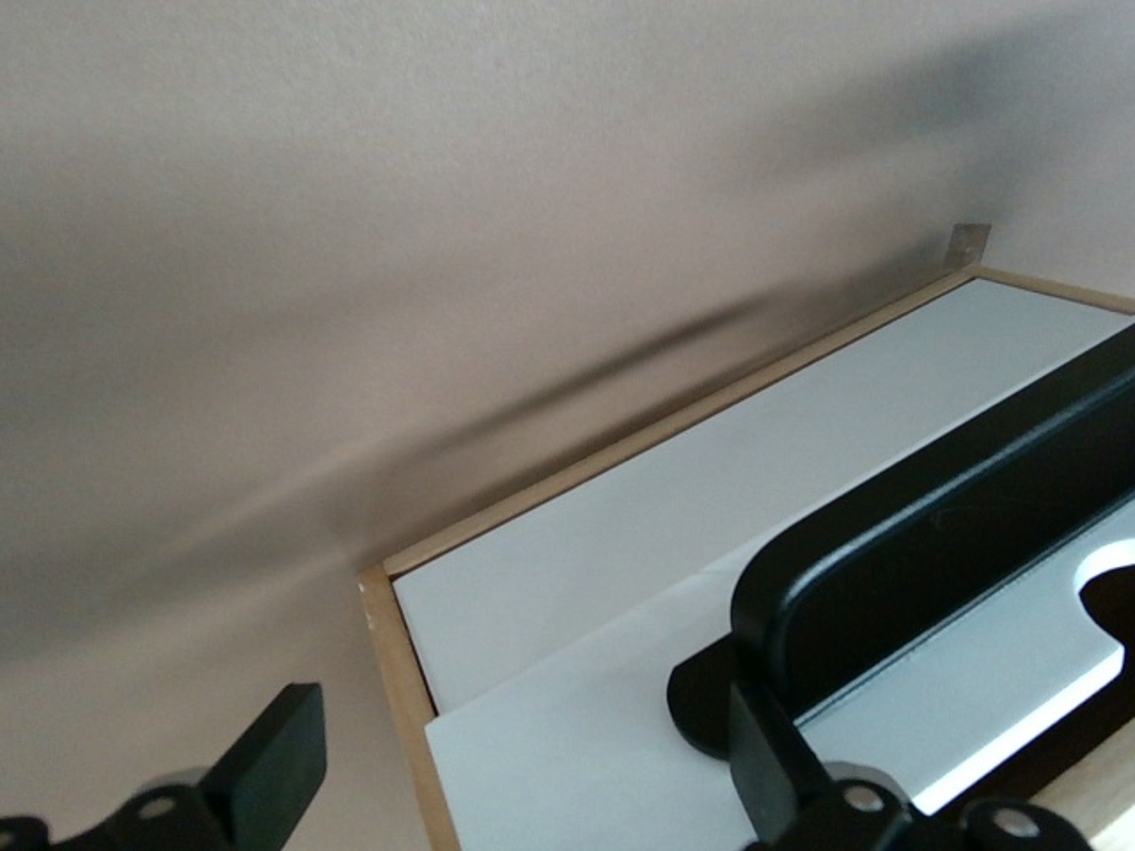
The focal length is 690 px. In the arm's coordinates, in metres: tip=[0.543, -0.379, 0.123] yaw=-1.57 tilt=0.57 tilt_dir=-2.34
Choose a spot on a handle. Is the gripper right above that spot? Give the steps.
Handle: at (923, 550)
Going straight down, the gripper lands at: (405, 456)
Offset right in the picture ~ 0.085 m
Offset up in the picture ~ 0.034 m (measured parallel to the ground, though from here the point appears below the landing spot)
Picture right, in the arm's axes = (cos(yaw), sin(yaw)) = (cos(-1.57), sin(-1.57)) = (0.001, -1.000)
Picture up, in the arm's axes = (-sin(yaw), cos(yaw)) = (1.000, 0.001)
Move = offset right * picture right + offset up * picture up = 0.085 * (0.001, -1.000) + 0.034 * (1.000, 0.001) = (0.034, -0.085) m
Target = tip + move = (0.543, -0.379) + (0.034, -0.085) = (0.577, -0.464) m
Length of the move = sqrt(0.034**2 + (-0.085)**2) = 0.092 m
Lined up (within 0.02 m)? 0.092 >= 0.02, so no
